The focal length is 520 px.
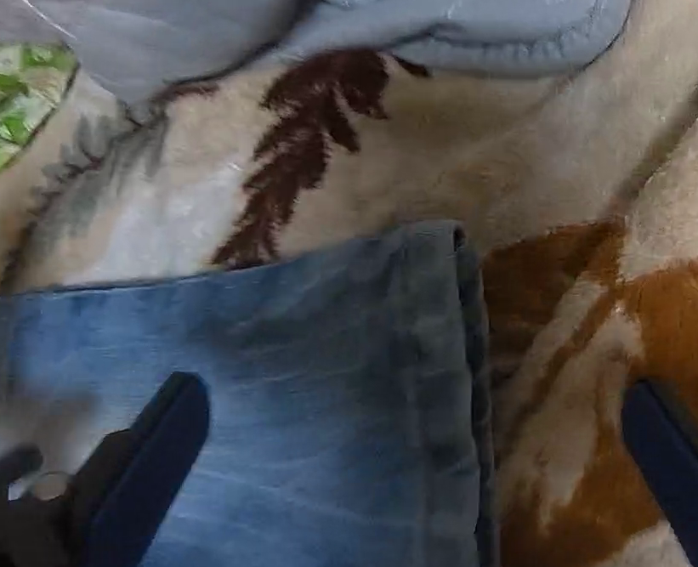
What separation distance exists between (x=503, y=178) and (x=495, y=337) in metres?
0.042

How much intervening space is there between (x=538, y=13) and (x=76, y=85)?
0.810ft

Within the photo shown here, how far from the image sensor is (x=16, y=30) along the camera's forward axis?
0.481 ft

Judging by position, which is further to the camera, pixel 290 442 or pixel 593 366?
pixel 290 442

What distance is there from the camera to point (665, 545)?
105mm

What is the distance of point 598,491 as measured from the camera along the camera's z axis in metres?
0.114

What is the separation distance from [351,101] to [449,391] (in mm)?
91

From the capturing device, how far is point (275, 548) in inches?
5.87

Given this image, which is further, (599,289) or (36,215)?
(36,215)

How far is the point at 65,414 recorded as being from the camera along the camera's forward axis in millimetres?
218

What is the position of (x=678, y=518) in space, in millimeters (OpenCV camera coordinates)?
(57, 45, 74)

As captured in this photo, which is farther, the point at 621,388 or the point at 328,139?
the point at 328,139

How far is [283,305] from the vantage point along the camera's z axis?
0.536 ft

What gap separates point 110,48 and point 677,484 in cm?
19.3

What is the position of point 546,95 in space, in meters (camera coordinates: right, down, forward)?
(0.053, -0.050, 0.128)

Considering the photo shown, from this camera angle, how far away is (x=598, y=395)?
0.115 m

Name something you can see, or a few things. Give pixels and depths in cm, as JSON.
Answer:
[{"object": "jeans", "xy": [302, 390], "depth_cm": 15.4}]

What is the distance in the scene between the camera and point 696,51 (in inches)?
4.25
